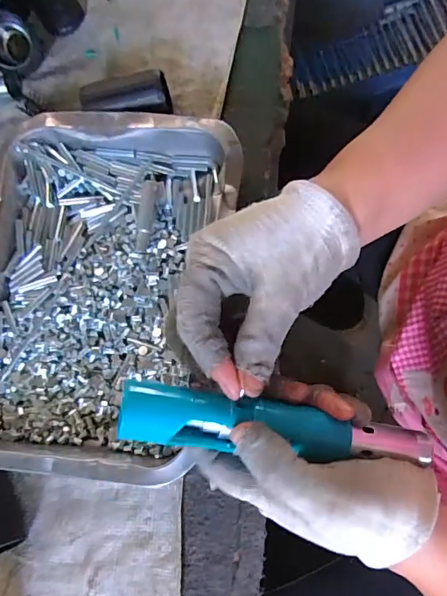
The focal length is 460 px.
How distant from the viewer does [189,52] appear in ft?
1.374

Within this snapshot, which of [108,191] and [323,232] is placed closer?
[323,232]

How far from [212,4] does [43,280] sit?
0.883 feet

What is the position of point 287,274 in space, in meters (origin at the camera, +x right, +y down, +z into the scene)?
(0.032, -0.009, 0.227)

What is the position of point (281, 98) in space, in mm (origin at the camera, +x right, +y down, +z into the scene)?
(48, -149, 386)

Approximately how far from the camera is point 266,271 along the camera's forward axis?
0.751ft

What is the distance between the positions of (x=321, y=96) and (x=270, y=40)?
19.2cm

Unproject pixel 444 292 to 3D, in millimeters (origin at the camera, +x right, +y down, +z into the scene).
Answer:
(168, -2, 339)

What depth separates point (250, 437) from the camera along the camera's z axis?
0.208m

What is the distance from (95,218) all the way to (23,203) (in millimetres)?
55

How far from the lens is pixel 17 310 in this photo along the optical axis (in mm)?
353

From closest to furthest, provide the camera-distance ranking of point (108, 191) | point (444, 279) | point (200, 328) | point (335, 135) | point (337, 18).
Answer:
point (200, 328) → point (444, 279) → point (108, 191) → point (335, 135) → point (337, 18)

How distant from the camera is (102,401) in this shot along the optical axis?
317 mm

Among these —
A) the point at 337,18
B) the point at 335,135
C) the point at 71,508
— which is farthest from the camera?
the point at 337,18

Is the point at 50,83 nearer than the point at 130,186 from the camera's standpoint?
No

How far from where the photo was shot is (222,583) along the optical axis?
272mm

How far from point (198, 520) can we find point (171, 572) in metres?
0.036

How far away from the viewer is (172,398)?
22.1cm

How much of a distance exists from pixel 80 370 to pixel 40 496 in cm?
9.3

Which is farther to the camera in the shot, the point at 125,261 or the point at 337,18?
the point at 337,18

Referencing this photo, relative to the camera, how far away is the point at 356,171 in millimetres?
257

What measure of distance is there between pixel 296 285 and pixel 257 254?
0.95 inches

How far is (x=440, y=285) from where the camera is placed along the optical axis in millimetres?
347
